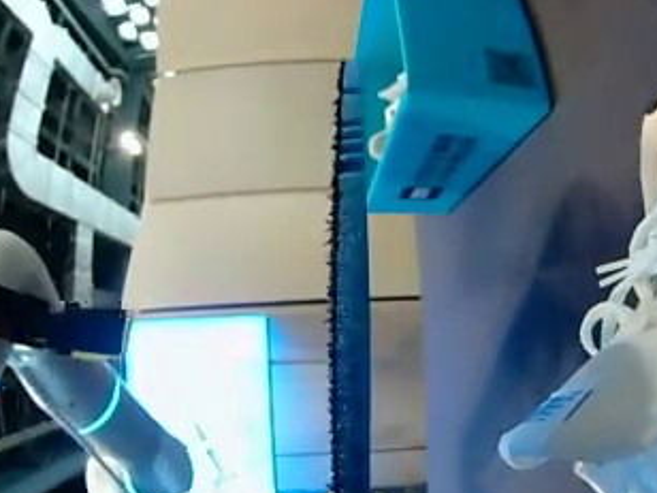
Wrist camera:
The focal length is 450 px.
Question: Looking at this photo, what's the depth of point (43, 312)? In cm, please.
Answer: 19.8 cm

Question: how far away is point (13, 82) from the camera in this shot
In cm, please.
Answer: 438.7 cm

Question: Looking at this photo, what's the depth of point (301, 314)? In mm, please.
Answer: 1975 mm

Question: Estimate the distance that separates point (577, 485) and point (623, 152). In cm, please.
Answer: 28.6 cm

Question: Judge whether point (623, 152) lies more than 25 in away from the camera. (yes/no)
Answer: no

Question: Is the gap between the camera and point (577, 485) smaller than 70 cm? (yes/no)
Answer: yes

